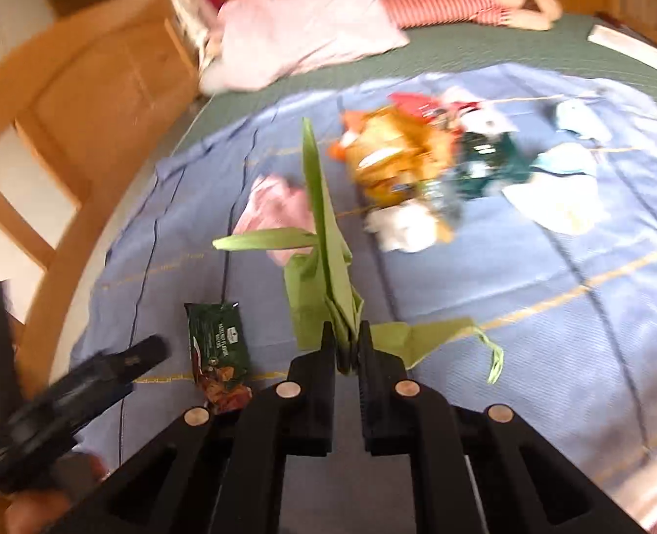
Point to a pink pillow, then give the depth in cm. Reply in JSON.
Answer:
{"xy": [304, 25], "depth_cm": 60.3}

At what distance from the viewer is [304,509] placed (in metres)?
0.172

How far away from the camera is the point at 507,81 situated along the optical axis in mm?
385

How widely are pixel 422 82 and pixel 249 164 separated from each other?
0.335m

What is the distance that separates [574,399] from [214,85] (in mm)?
1033

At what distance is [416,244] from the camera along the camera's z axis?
25.7 centimetres

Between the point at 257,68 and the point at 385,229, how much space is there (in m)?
0.658

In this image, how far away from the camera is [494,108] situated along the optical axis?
0.349 metres

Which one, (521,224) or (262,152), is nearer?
(521,224)

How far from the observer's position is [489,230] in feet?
0.823

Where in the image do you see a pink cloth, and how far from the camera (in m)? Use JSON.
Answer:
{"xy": [274, 206], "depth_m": 0.324}

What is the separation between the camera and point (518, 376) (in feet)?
0.584

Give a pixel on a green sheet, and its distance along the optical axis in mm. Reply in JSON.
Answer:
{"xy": [500, 50], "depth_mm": 480}

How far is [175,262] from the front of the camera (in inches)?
14.44

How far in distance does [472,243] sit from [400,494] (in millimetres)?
218

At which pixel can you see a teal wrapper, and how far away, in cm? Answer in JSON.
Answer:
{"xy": [485, 157], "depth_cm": 22.0}

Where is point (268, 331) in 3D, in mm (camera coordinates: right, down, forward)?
(-55, 59, 269)

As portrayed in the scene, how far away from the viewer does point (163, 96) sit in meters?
0.642

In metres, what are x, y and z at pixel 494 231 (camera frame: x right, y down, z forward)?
(0.154, -0.032, 0.249)

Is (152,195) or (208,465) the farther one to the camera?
(152,195)

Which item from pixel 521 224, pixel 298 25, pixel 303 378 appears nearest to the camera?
pixel 303 378

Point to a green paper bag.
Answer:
[326, 250]
